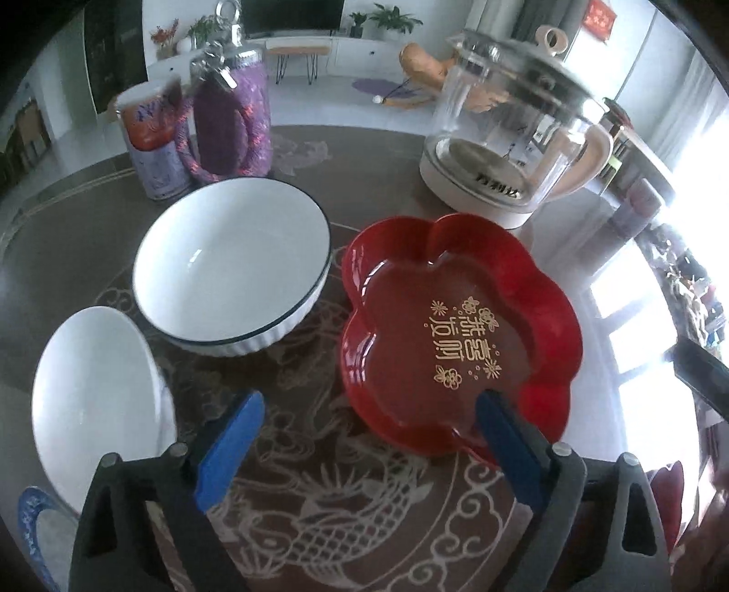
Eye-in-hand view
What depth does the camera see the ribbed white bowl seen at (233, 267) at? About 15.9 centimetres
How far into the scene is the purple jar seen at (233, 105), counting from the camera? About 14.7 centimetres
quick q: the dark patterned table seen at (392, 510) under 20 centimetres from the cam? Yes
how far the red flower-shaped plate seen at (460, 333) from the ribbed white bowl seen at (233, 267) About 15.9 centimetres
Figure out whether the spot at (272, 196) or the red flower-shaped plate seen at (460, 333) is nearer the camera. The spot at (272, 196)
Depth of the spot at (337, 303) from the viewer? About 19.3 centimetres
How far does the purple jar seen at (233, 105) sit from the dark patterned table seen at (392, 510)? About 29.4 centimetres
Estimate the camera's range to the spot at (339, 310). About 19.1 centimetres
